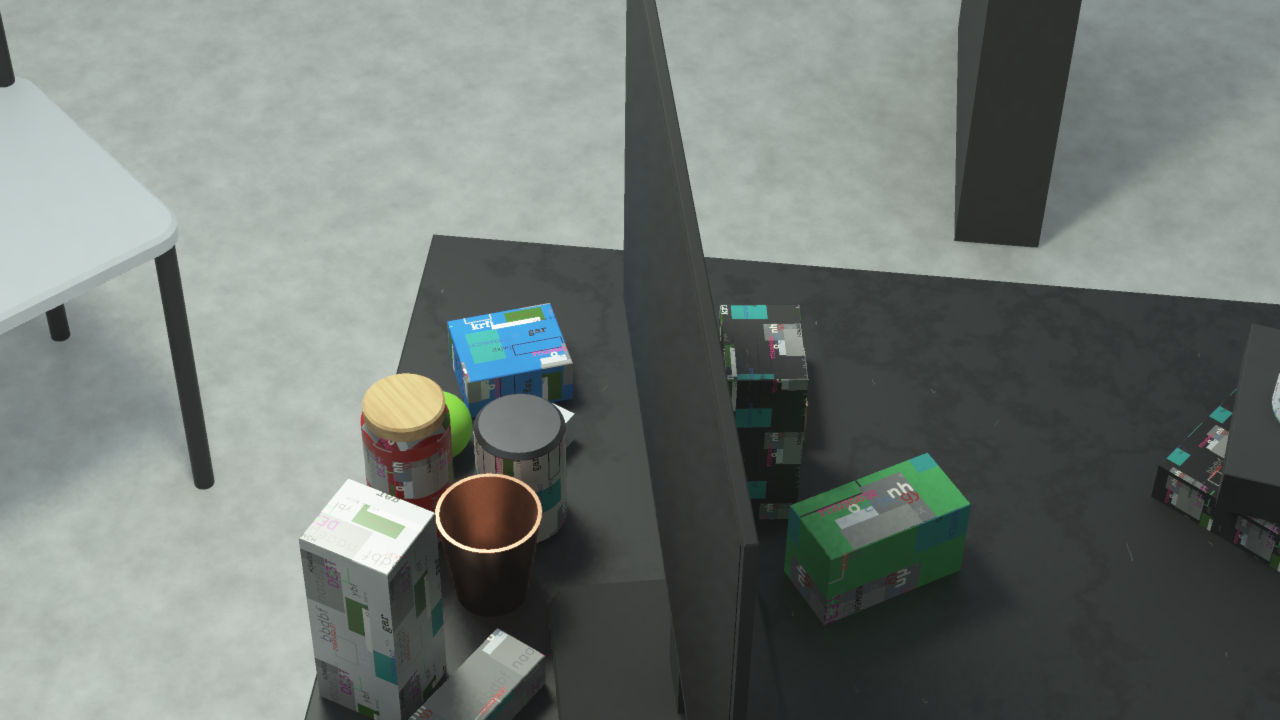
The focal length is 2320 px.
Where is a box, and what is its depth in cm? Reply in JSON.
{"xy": [510, 356], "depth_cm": 200.7}
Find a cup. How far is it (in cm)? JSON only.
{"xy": [489, 526], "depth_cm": 187.0}
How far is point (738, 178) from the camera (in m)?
3.643
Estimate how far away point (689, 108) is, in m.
3.769
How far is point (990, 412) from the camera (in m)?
2.029
